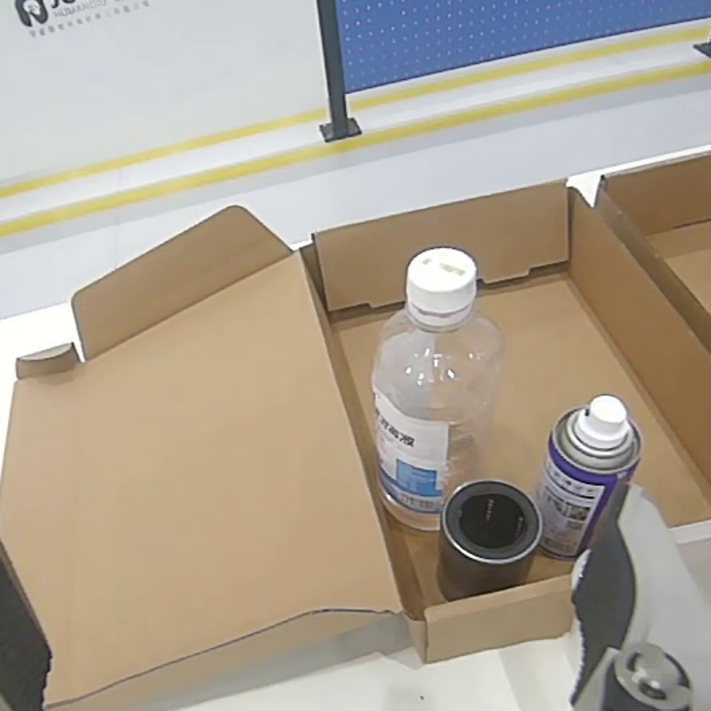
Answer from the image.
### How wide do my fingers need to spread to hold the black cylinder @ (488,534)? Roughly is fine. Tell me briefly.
I'd say 48 mm.

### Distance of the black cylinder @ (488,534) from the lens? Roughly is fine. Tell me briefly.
Close to 344 mm.

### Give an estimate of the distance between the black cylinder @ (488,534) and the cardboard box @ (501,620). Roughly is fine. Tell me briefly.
My estimate is 45 mm.

